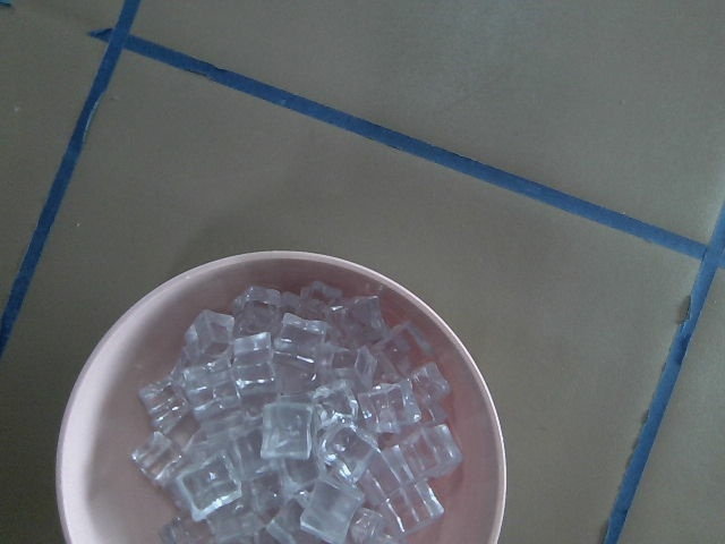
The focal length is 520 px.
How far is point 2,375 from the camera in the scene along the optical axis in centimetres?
33.4

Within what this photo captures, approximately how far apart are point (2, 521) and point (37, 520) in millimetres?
23

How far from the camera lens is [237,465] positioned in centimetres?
26.8

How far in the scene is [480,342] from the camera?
332 mm

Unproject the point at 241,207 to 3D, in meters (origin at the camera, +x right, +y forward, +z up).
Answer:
(-0.078, 0.335, 0.040)

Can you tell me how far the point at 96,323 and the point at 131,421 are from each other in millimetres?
86

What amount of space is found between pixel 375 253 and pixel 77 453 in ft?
0.63

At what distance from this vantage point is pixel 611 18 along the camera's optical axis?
33.4 centimetres

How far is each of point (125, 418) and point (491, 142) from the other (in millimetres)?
267

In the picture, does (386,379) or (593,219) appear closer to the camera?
(386,379)

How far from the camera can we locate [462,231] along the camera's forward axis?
1.092 feet

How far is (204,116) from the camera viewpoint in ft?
1.10

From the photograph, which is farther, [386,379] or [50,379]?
[50,379]

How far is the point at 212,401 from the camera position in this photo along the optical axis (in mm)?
275

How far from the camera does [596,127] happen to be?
1.092ft

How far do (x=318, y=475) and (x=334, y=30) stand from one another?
10.55 inches

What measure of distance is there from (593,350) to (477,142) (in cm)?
15.1

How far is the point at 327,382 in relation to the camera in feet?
0.91

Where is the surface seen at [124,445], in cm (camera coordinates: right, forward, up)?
(-12.7, 27.6, -9.3)

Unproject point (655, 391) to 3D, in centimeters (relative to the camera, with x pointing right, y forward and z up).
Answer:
(18.4, 33.1, -7.7)

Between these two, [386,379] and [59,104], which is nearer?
[386,379]
